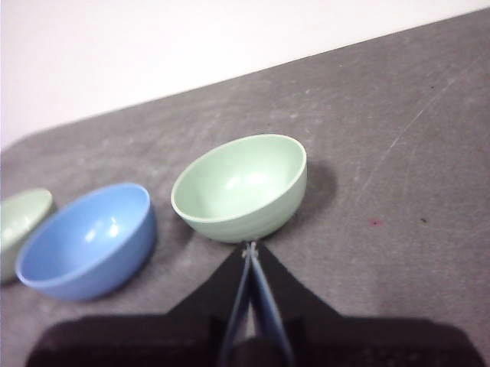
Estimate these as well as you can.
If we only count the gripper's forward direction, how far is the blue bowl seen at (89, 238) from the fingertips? The blue bowl seen at (89, 238): 23.0 centimetres.
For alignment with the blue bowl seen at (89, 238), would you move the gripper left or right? Left!
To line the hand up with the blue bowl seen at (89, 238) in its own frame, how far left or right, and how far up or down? The gripper should go 18.4 centimetres to the left and 13.1 centimetres down.
